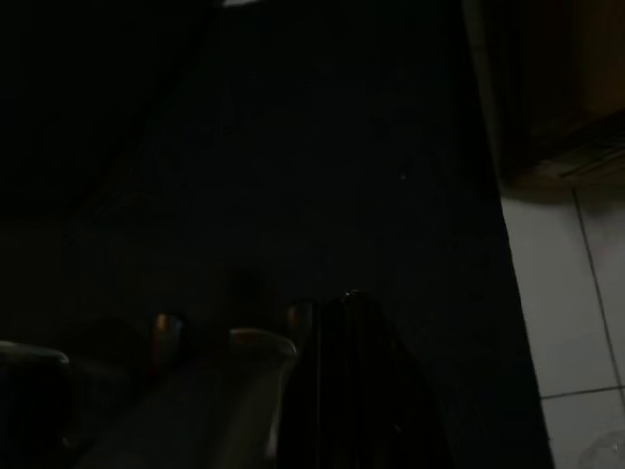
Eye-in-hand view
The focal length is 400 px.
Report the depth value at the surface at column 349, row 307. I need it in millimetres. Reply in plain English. Judging by eye, the surface at column 349, row 307 is 88 millimeters from the camera.
